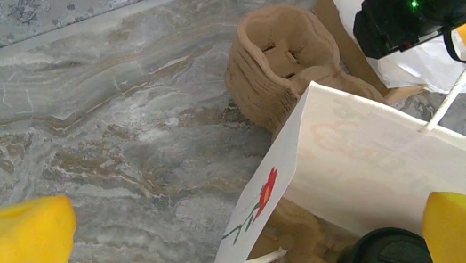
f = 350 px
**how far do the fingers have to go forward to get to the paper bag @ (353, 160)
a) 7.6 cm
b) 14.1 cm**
b

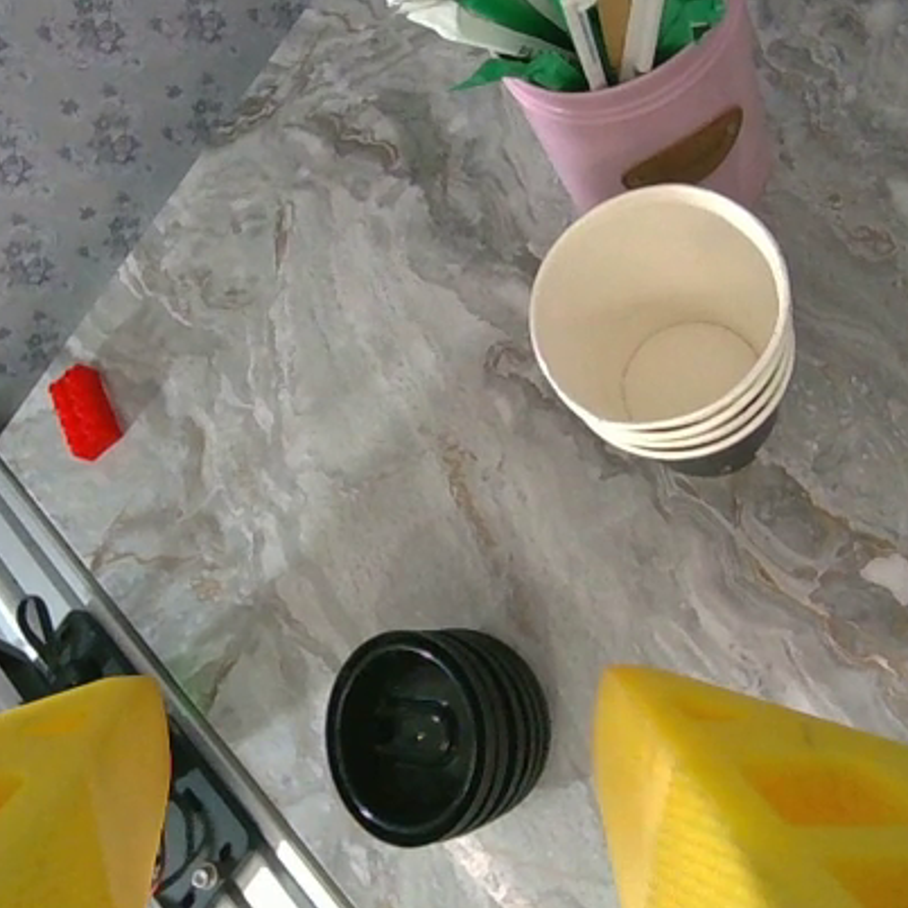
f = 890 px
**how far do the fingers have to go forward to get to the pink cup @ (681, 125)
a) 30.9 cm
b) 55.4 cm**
a

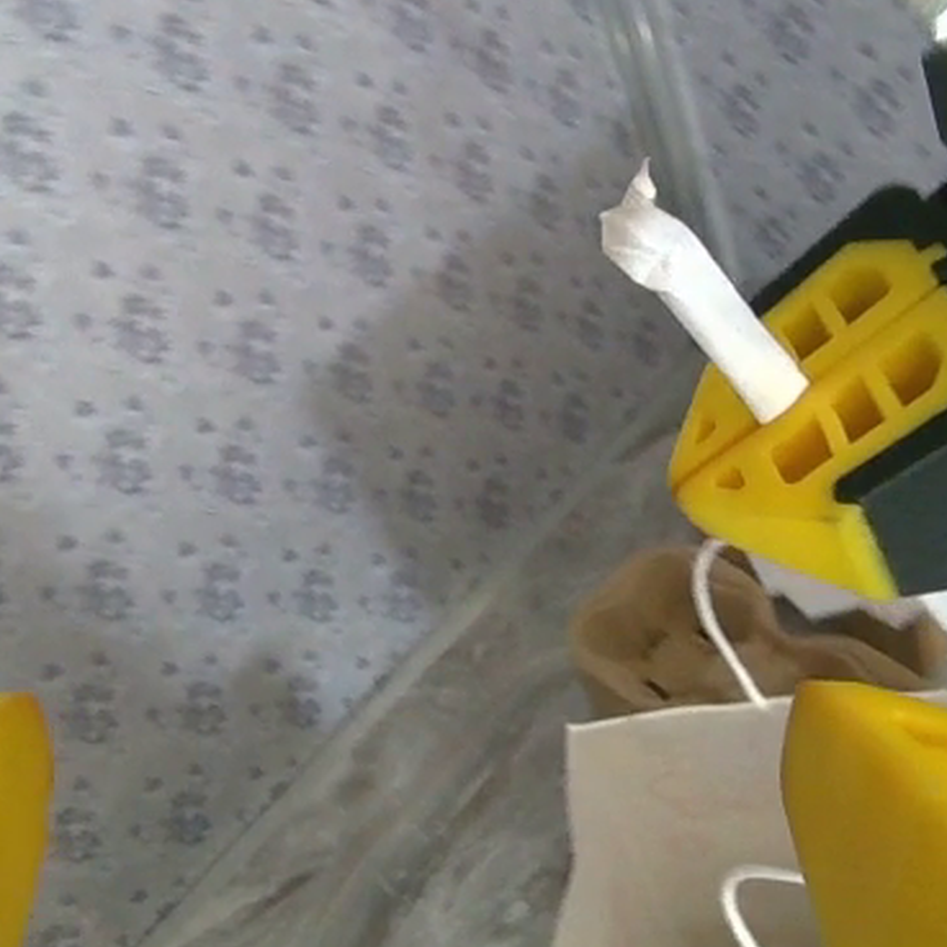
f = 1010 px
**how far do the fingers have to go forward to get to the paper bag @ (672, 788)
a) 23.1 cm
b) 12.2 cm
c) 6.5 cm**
a

